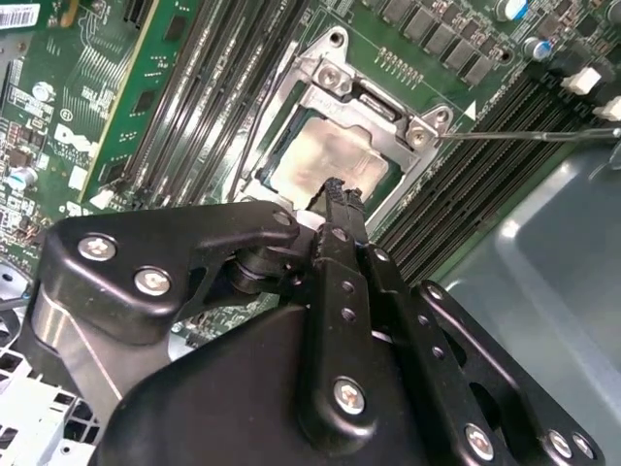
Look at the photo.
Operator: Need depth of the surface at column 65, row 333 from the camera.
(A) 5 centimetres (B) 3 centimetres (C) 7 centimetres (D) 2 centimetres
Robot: C
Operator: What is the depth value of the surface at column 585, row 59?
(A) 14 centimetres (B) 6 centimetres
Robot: A
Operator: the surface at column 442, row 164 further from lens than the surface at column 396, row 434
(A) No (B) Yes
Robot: B
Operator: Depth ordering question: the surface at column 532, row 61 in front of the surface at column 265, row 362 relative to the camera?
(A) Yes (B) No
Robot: B
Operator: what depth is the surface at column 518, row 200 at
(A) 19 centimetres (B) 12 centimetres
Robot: A
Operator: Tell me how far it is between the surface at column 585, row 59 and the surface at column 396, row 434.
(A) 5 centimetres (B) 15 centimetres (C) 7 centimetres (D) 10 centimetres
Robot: B
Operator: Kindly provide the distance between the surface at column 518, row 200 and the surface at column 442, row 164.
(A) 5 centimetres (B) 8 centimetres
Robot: A
